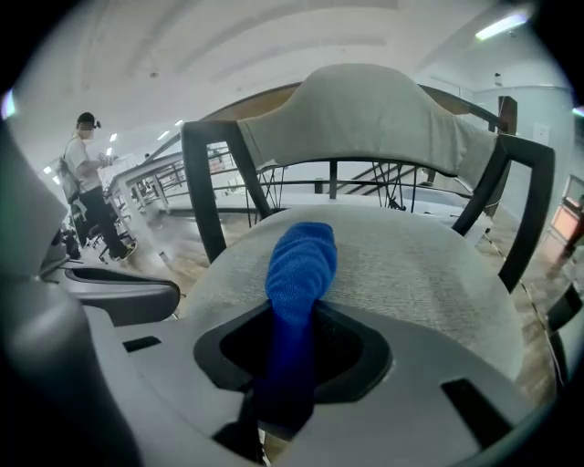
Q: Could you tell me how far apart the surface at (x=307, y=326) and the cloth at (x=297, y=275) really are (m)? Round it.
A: 0.04 meters
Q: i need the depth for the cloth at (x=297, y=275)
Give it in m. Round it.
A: 0.10 meters
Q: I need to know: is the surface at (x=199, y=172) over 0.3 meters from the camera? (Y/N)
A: N
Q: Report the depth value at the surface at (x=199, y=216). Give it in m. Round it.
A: 0.18 meters
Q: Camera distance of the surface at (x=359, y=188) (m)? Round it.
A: 2.16 meters
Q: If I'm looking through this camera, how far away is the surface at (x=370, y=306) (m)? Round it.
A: 0.10 meters
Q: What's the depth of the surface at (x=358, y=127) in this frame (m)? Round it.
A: 0.27 meters
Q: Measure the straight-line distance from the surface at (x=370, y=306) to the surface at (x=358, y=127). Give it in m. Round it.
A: 0.38 meters
